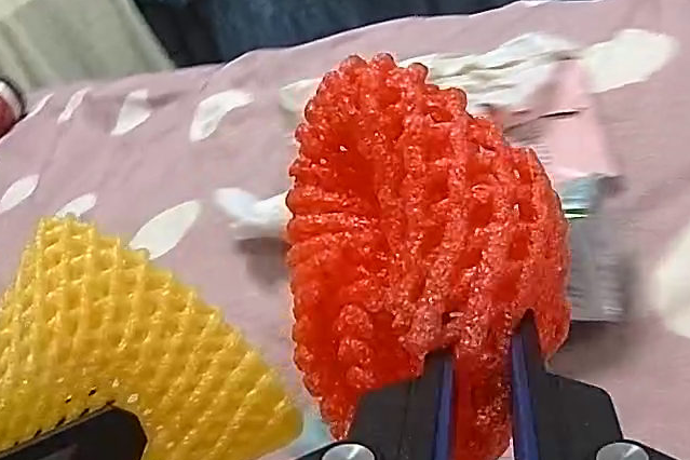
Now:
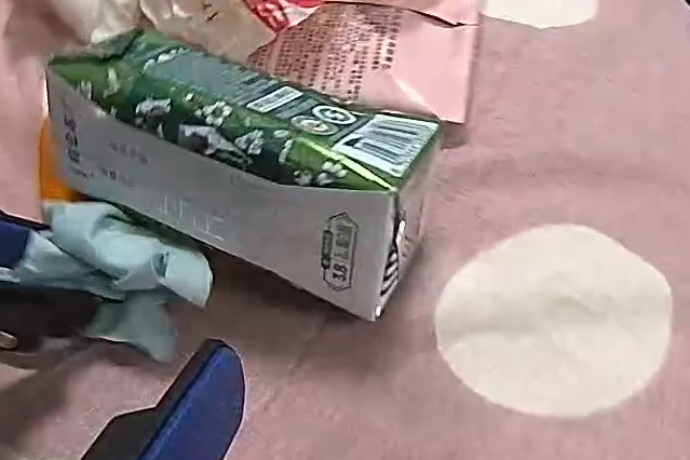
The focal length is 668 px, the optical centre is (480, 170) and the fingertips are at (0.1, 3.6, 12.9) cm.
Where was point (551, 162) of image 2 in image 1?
out of view
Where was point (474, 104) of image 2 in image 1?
[618, 159]
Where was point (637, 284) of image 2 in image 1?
out of view
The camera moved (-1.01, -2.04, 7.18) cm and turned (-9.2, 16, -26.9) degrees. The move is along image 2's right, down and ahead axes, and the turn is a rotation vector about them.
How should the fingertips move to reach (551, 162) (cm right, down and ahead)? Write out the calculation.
Same point in image 1: out of view, so can't triangulate
Depth ≈ 23.5 cm
Right of the camera = (x - centre x) · depth / focal length = (551 - 480) · 23.5 / 668 = 2.5 cm
Down from the camera = (y - centre y) · depth / focal length = (162 - 170) · 23.5 / 668 = -0.3 cm
Offset = (right, down, depth) - fingertips = (2.5, -0.3, 23.5) - (0.1, 3.6, 12.9) = (2.4, -3.9, 10.6) cm
Would the fingertips close on that exact spot? no
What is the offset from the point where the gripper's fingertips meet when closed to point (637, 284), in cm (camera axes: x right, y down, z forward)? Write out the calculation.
Same point in image 1: out of view, so can't triangulate
Depth ≈ 20.8 cm
Right of the camera ≈ 5.1 cm
Down from the camera ≈ 3.7 cm
Offset = (right, down, depth) - fingertips = (5.1, 3.7, 20.8) - (0.1, 3.6, 12.9) = (5.0, 0.1, 7.9) cm
Would the fingertips close on that exact spot? no
